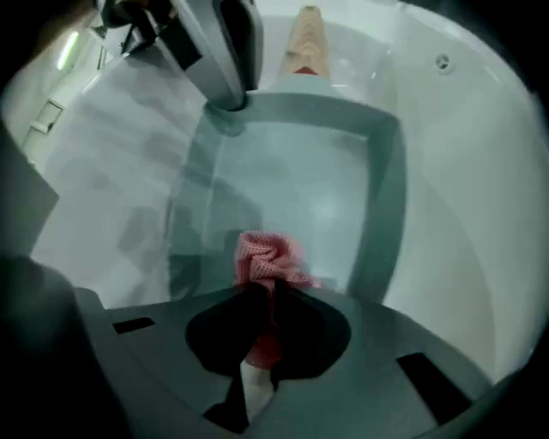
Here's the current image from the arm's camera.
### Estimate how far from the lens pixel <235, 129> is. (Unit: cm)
Approx. 11.4 cm.

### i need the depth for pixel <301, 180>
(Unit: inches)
Approx. 4.2 in.

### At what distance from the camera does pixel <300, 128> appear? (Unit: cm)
Approx. 10.6 cm.

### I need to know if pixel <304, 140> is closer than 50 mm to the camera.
No.

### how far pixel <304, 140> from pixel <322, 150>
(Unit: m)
Approx. 0.018 m.

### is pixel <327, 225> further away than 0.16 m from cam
No.

